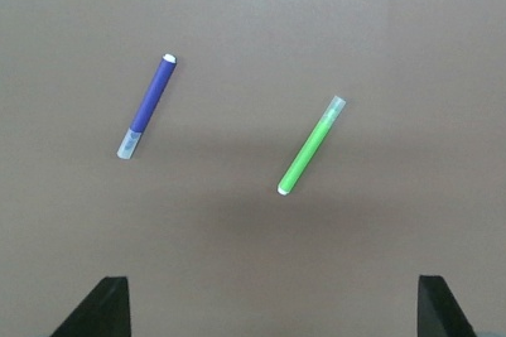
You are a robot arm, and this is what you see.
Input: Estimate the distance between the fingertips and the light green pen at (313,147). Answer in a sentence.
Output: Distance from the claw tips to the light green pen at (313,147) is estimated at 40.4 centimetres.
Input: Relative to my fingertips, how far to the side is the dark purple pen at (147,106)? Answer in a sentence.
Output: The side offset from the fingertips to the dark purple pen at (147,106) works out to 17.2 centimetres to the left.
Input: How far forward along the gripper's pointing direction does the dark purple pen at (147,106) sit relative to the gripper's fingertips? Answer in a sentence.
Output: The dark purple pen at (147,106) lies ahead of the gripper tips, along the gripper axis, by 39.9 centimetres.
